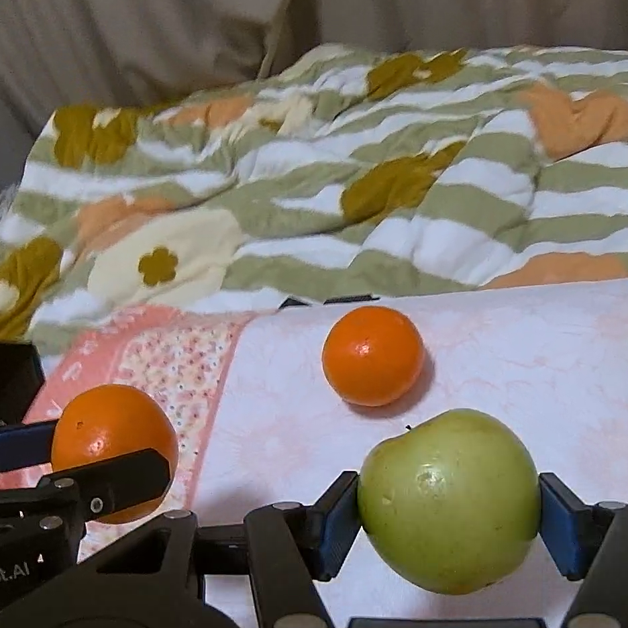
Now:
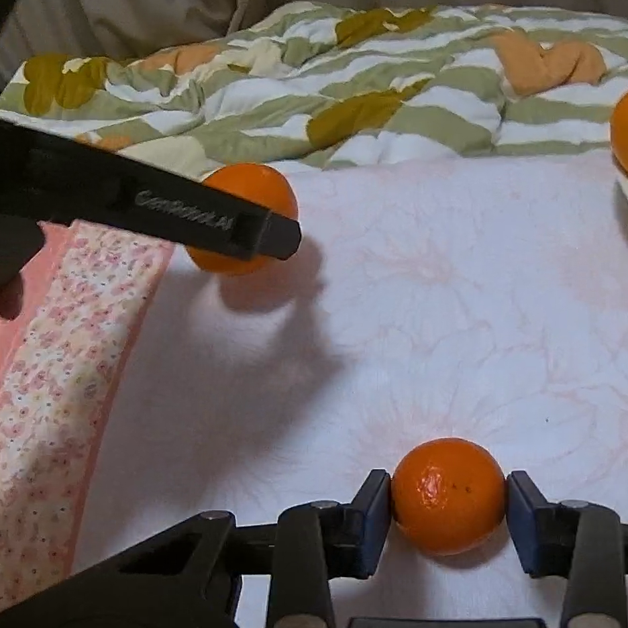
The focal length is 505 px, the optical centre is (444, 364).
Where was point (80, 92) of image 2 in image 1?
[112, 149]
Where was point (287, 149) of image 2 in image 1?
[321, 224]
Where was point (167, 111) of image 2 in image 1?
[200, 171]
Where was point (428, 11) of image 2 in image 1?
[459, 57]
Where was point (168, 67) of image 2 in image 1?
[200, 122]
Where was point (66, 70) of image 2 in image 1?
[97, 125]
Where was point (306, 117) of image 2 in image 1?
[339, 188]
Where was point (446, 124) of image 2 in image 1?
[479, 204]
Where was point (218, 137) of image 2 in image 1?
[252, 211]
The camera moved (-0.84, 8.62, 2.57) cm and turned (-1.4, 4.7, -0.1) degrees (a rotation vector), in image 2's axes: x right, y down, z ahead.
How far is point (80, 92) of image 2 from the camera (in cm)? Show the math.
Match in image 1: (112, 149)
Lens distortion: too large to triangulate
Depth ~ 69.5 cm
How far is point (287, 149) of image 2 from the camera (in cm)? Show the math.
Match in image 1: (321, 224)
Lens distortion: too large to triangulate
Depth ~ 63.7 cm
